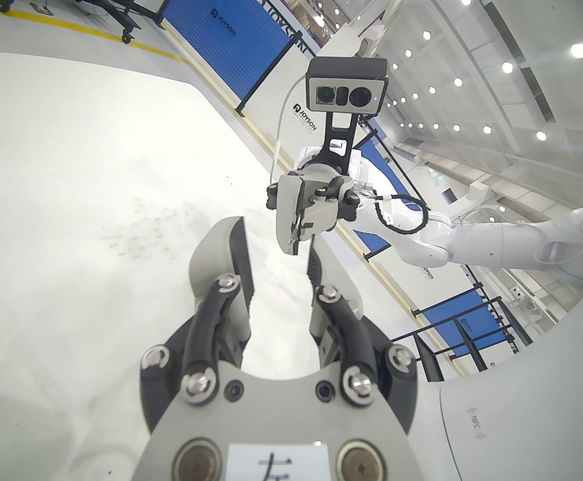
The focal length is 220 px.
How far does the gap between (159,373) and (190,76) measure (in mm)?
2958

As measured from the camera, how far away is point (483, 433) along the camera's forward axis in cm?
23.7

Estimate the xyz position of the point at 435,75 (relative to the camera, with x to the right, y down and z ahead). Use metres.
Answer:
(3.301, -3.578, 4.443)

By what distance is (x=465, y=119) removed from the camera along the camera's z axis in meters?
4.640

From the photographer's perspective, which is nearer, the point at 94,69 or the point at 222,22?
the point at 94,69

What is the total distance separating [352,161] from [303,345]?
0.971ft

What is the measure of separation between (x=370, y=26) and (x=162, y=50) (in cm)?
441.1

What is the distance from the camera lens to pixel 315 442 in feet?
0.166

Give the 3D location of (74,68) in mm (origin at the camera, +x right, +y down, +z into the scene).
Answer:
(-307, -252, 285)

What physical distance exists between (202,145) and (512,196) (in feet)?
19.777

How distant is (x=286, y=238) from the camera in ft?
0.539

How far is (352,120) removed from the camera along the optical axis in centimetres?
22.0

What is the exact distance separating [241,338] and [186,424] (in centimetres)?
3.8

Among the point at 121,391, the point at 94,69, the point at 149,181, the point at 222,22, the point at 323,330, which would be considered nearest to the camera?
the point at 323,330

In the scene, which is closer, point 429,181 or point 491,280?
point 491,280

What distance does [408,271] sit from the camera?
11.288 feet

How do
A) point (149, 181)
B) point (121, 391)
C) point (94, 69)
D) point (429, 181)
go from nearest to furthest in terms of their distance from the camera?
1. point (121, 391)
2. point (149, 181)
3. point (94, 69)
4. point (429, 181)

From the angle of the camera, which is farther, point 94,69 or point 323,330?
point 94,69

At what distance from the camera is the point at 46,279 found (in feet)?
0.527

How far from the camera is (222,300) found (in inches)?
3.24

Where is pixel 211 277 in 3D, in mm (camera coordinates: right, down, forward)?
(-31, 16, 93)

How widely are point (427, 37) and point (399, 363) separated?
615.0 cm

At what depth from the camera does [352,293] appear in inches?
3.68
